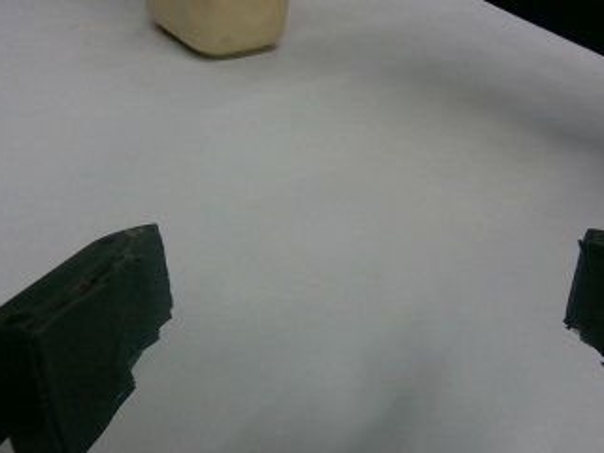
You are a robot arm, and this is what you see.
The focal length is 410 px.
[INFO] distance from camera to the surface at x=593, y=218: 9.6 in
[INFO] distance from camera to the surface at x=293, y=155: 9.0 in
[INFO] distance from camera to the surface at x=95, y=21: 11.4 in
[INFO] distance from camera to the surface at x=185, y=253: 6.6 in
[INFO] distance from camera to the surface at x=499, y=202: 9.2 in
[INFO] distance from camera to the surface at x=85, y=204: 7.0 in
